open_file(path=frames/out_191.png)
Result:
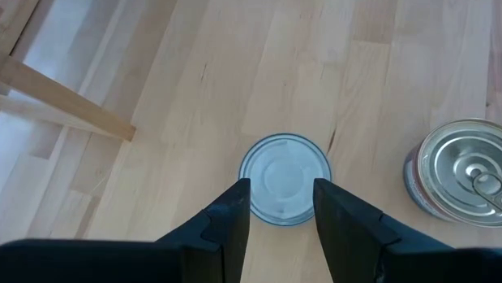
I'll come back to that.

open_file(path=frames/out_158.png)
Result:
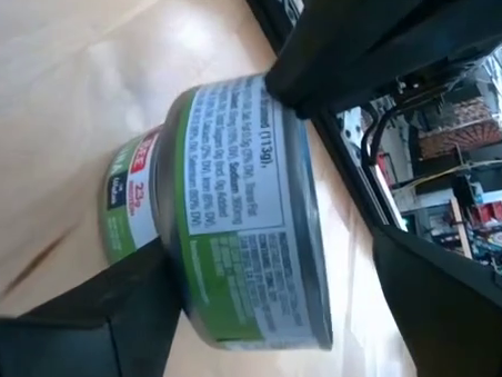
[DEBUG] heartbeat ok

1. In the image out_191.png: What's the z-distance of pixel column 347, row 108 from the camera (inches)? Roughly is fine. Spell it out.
eleven inches
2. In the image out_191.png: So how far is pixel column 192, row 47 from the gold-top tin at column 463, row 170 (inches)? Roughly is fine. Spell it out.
twelve inches
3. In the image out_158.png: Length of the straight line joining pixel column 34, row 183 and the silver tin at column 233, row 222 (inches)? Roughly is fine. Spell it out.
three inches
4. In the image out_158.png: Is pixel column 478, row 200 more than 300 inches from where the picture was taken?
no
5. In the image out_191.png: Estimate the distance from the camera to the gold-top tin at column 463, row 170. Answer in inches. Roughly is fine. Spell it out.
eight inches
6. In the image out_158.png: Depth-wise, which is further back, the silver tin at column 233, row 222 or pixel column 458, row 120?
pixel column 458, row 120
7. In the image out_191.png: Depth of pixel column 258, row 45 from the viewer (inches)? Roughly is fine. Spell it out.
thirteen inches
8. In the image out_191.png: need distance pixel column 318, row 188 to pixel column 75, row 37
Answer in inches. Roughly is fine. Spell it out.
seventeen inches
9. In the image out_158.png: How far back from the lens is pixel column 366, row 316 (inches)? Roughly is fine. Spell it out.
fifteen inches
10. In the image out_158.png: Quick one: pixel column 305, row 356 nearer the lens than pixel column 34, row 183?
no
